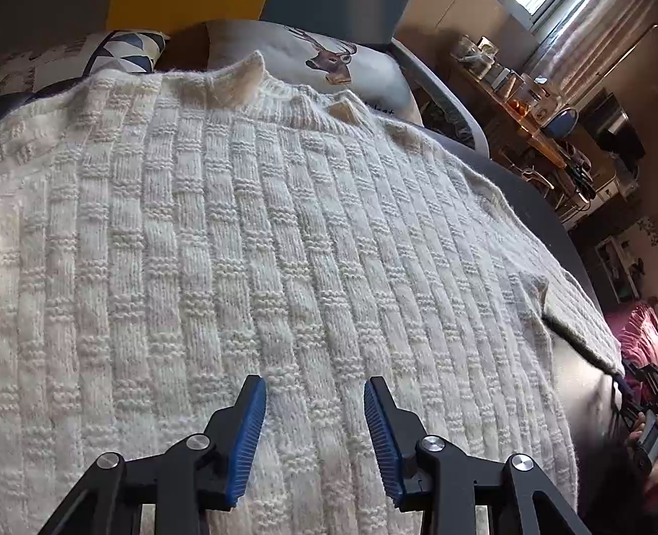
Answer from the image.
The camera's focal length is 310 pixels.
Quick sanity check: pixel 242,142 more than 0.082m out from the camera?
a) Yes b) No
a
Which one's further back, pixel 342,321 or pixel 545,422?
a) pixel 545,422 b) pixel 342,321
a
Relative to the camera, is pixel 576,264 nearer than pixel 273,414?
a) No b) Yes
a
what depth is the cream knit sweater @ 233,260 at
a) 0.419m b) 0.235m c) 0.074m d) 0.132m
d
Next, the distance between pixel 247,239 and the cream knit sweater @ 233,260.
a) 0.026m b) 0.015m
b
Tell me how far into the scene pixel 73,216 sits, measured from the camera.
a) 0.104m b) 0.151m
a
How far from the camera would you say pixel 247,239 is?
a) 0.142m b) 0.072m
a
